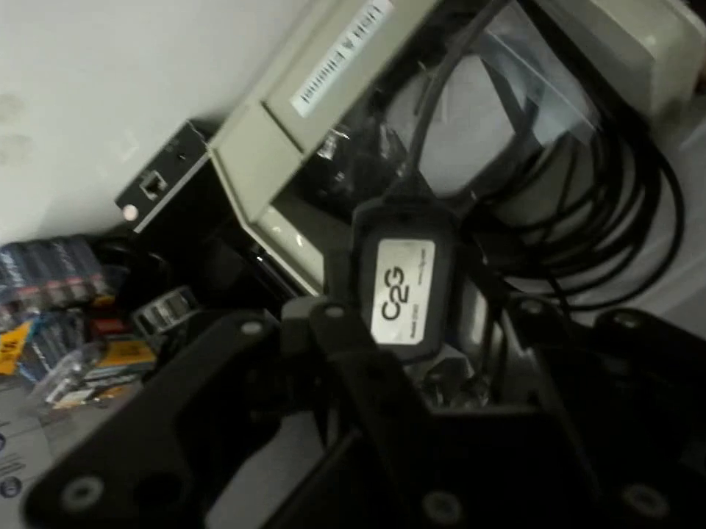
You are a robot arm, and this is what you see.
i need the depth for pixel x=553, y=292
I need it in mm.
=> 497 millimeters
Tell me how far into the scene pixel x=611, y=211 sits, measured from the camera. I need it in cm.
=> 46.9 centimeters
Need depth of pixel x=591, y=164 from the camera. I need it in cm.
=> 47.1 centimeters
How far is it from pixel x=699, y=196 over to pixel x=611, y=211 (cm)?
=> 6.4 centimeters
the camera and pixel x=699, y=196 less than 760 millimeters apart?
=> Yes
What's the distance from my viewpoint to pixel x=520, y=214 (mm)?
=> 493 millimeters
